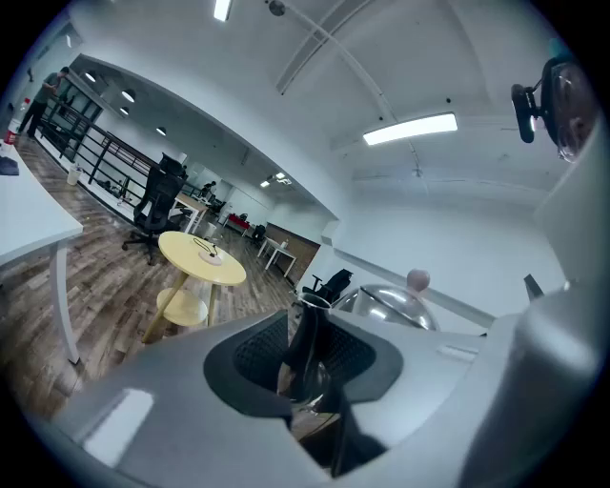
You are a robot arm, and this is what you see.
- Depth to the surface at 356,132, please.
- The range from the camera to the surface at 356,132 is 218.8 cm.
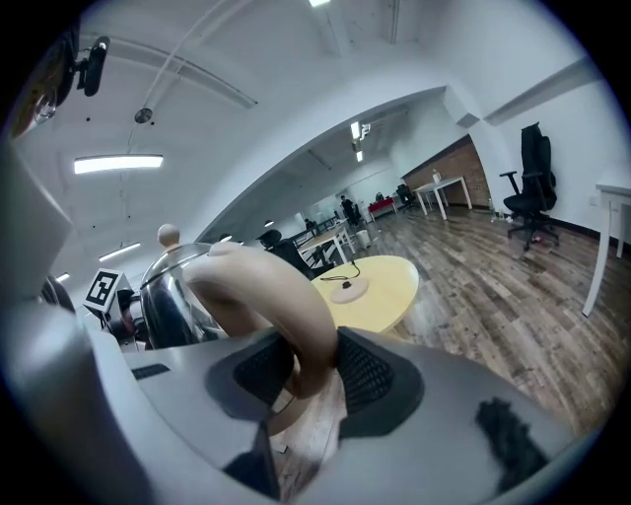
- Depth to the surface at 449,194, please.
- The range from the camera to the surface at 449,194 is 304.7 cm.
